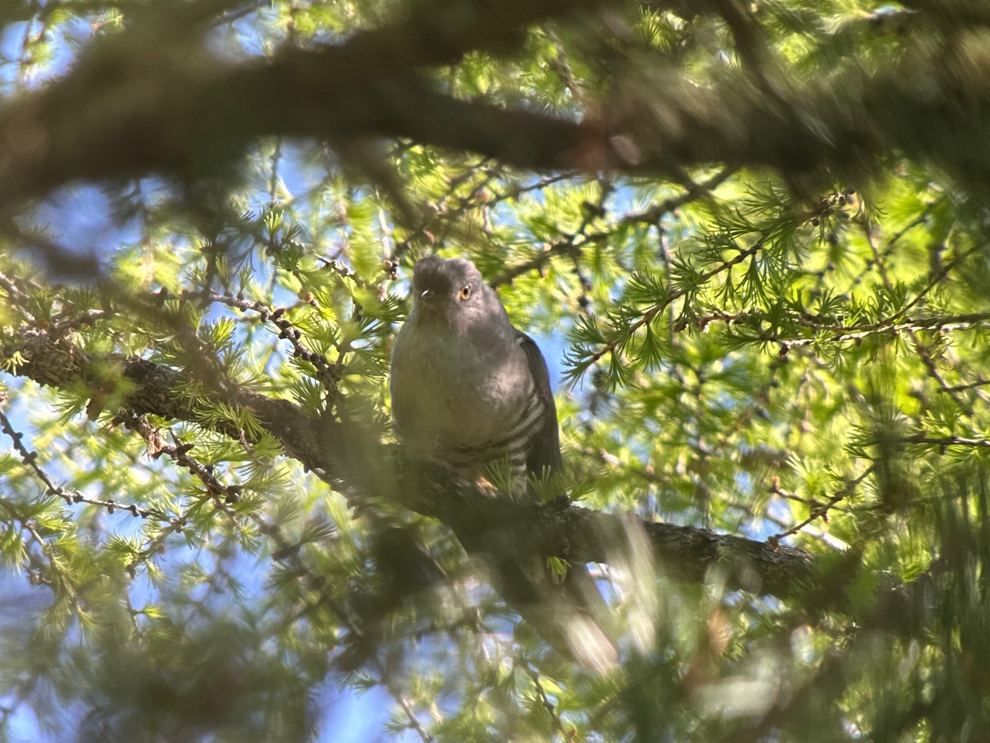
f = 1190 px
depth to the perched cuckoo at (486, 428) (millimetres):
711
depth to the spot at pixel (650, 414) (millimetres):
726
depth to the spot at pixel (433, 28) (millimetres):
352
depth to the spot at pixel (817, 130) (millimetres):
369
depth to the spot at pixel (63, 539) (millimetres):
631
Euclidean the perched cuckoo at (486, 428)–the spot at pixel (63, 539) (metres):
0.244
